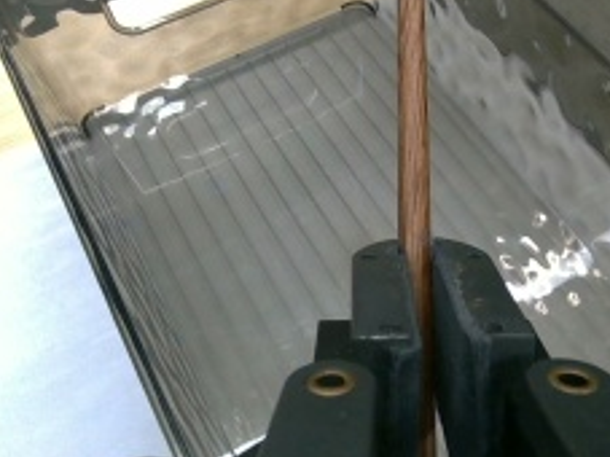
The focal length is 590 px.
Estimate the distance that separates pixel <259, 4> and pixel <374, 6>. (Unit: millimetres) 58 mm.
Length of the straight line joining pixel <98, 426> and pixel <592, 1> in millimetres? 232 mm.
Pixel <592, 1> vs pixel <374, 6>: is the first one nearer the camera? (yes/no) Yes.
